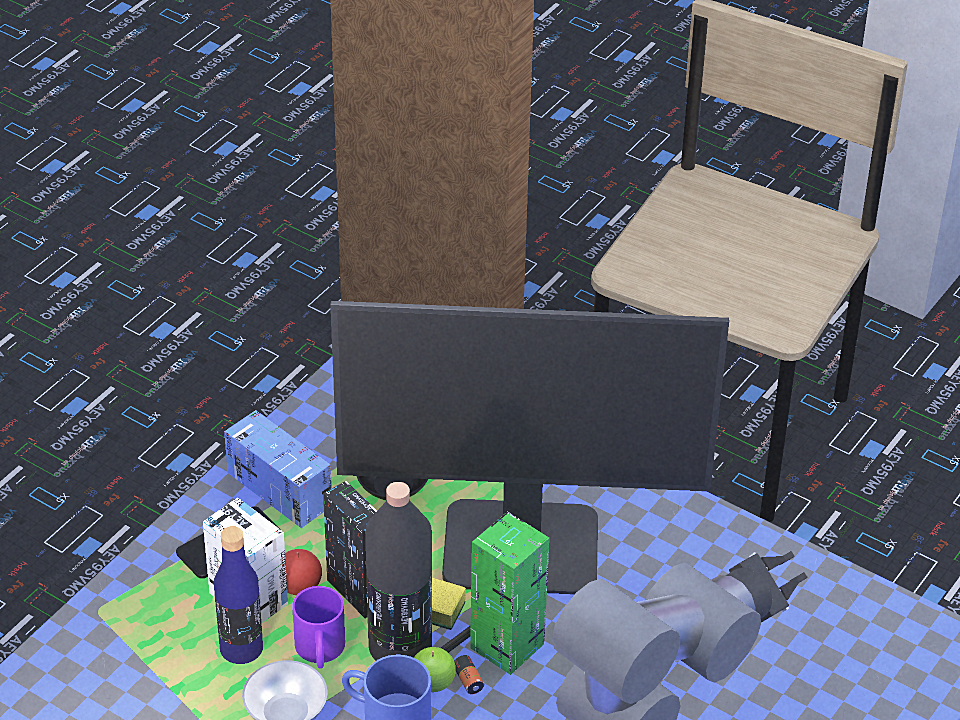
Prompt: Let me know whether the bowl at <285, 692> is farther from the camera than 7 m.
Response: No.

Prompt: distance from camera to the box at <277, 468>?
Response: Approximately 3.52 m.

Prompt: What's the camera's distance to the spot at <267, 478>?
Response: Approximately 3.55 m.

Prompt: how far is it the battery at <468, 674> to the box at <277, 468>
Response: Approximately 0.43 m.

Prompt: I'd like to know which is nearer the camera: the spot at <211, 442> or the battery at <468, 674>.
Response: The battery at <468, 674>.

